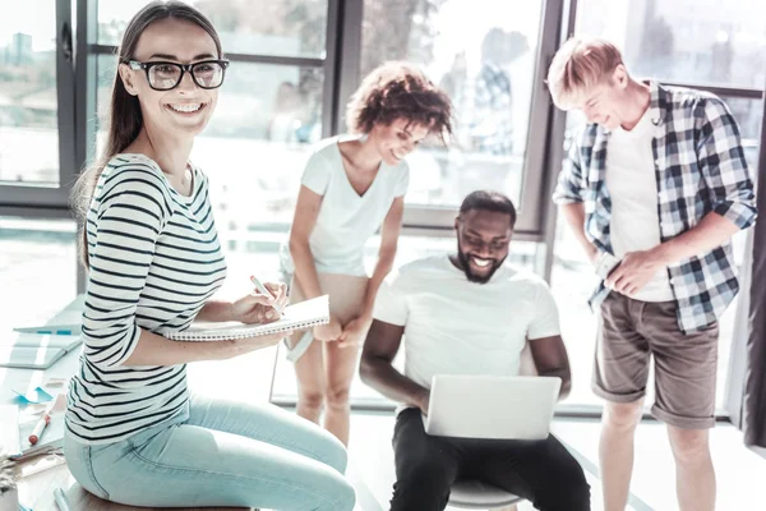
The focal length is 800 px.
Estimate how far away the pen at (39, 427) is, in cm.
183.6
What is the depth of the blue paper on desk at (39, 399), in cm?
205.9
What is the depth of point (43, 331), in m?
2.623
